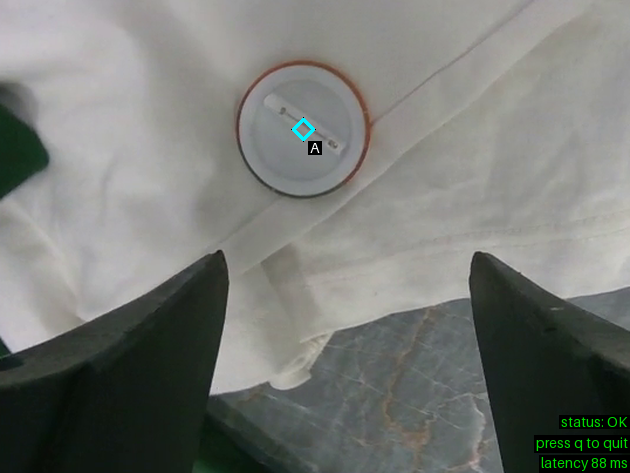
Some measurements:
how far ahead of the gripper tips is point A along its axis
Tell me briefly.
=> 41 millimeters or so.
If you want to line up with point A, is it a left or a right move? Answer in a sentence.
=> That's left.
